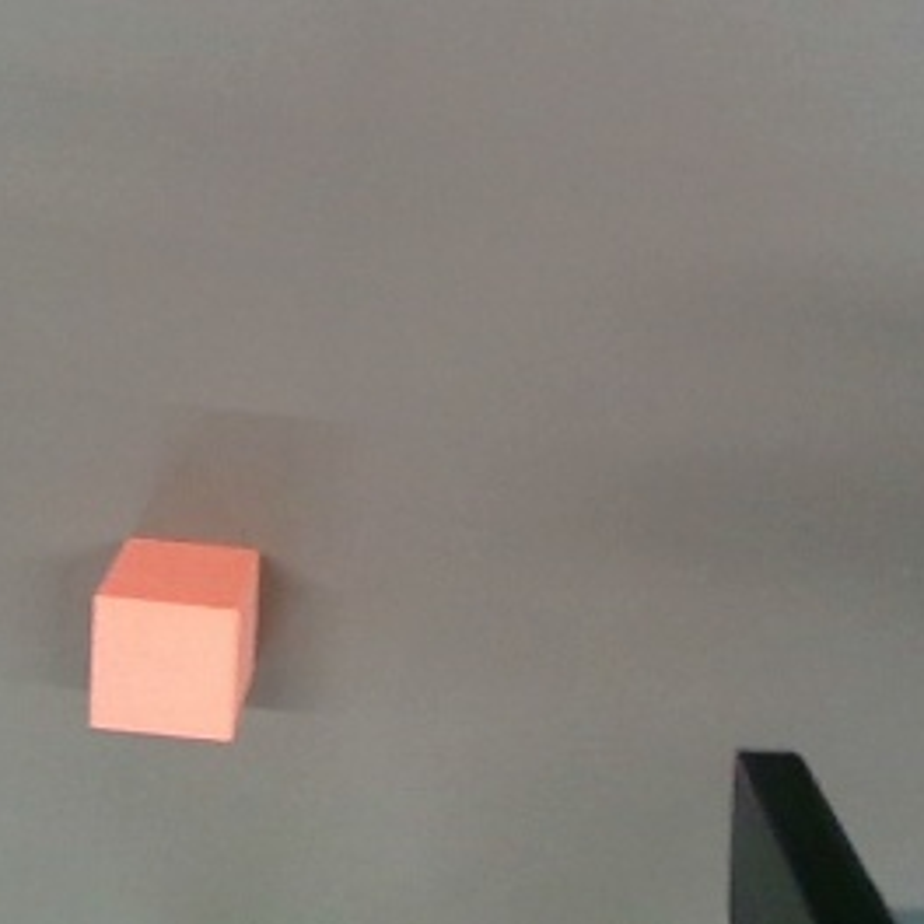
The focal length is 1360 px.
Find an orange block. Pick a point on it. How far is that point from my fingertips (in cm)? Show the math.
Where the fingertips would meet: pixel (346, 775), depth ≈ 16.4 cm
Orange block: pixel (173, 607), depth ≈ 55.6 cm
Ahead = object depth − fingertip depth = 55.6 − 16.4 = 39.2 cm
Right of the fingertips ≈ -9.7 cm
Down from the fingertips ≈ 7.4 cm
Total distance = √(ahead² + right² + down²) = √(39.2² + (-9.7)² + 7.4²) = 41.1 cm
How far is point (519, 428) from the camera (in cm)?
59.8
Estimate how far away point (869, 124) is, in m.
0.563
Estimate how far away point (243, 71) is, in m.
0.562
